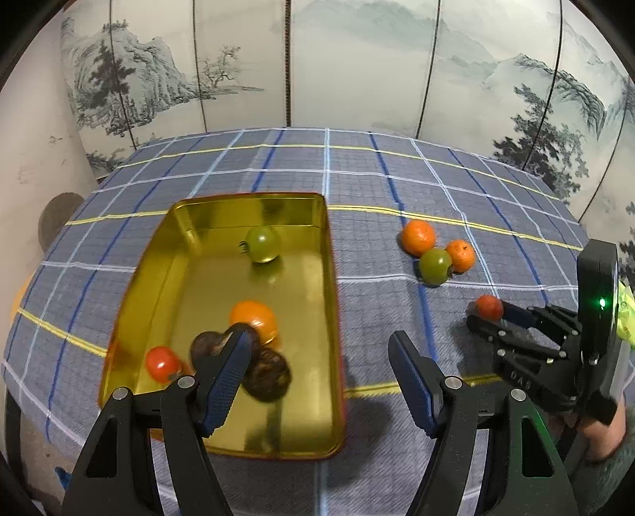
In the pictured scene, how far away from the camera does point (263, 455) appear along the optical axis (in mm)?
102

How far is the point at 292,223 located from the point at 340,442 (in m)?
0.23

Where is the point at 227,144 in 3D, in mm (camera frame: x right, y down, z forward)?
(-199, -273, 460)

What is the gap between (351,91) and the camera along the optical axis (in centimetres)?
68.8

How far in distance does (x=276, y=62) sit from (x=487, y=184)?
2.538ft

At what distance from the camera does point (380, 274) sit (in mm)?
243

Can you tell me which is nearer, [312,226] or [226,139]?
[312,226]

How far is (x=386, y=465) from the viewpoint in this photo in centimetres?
12.9

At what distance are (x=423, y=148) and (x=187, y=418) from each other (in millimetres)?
612

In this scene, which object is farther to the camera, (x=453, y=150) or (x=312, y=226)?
(x=453, y=150)

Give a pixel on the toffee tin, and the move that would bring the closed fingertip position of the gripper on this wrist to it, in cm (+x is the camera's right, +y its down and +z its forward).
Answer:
[254,445], offset (-4.7, 9.5, 1.0)

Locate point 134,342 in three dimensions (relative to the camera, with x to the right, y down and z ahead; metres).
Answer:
(-0.161, 0.065, 0.162)

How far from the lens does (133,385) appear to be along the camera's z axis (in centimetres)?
14.8

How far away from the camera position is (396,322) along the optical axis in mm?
203

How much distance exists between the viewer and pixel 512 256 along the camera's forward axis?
273 mm

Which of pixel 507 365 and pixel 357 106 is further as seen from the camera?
pixel 357 106

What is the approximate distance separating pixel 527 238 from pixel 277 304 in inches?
16.26

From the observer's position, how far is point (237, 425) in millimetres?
150
